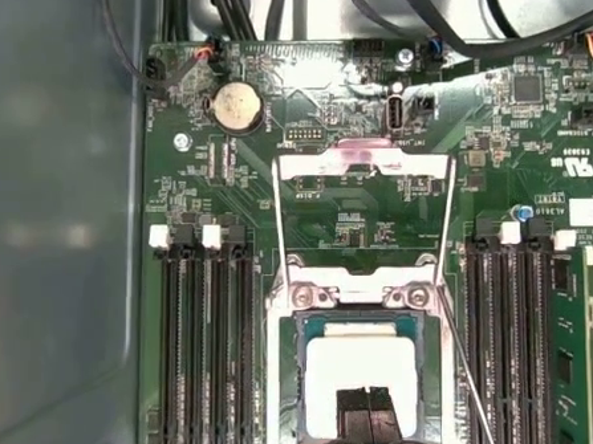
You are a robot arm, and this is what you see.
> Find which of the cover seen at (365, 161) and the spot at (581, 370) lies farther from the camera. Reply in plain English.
The cover seen at (365, 161) is more distant.
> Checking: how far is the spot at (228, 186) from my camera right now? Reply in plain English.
Estimated at 22.3 cm.
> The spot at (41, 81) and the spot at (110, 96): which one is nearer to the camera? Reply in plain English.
The spot at (41, 81) is nearer.
